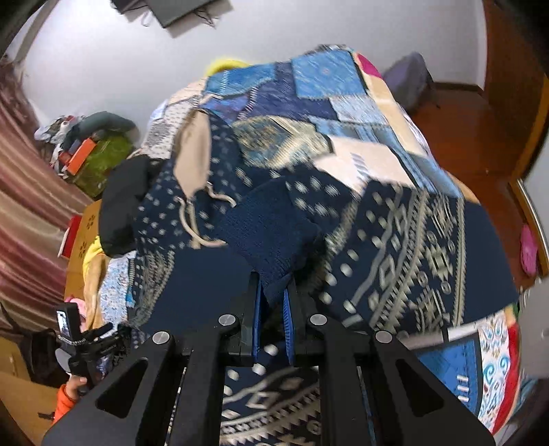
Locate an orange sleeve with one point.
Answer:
[64, 403]

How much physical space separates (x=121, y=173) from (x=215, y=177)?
376mm

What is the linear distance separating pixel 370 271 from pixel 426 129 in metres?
1.29

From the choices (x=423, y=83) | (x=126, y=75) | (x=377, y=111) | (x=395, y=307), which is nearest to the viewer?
(x=395, y=307)

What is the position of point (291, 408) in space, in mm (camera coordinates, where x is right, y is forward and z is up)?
(16, 106, -125)

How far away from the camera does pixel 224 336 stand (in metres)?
0.07

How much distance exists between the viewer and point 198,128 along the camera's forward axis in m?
0.36

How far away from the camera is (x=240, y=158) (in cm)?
27.5

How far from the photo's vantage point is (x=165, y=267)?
31.7cm

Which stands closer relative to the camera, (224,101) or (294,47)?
(224,101)

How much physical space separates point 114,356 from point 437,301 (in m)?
0.46

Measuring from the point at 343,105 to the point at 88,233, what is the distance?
1.07m

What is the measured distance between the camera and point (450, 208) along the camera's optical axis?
0.573ft

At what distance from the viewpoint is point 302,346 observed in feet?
0.22

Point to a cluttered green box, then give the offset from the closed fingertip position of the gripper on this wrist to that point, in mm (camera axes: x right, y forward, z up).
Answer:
[102,158], offset (-1239, 1034, 548)

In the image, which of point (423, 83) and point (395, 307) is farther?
point (423, 83)

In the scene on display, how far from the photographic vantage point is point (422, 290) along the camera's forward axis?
0.14m

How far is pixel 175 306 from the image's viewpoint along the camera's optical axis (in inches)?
9.97

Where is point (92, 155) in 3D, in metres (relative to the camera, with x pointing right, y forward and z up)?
(-1.273, 1.074, 0.518)
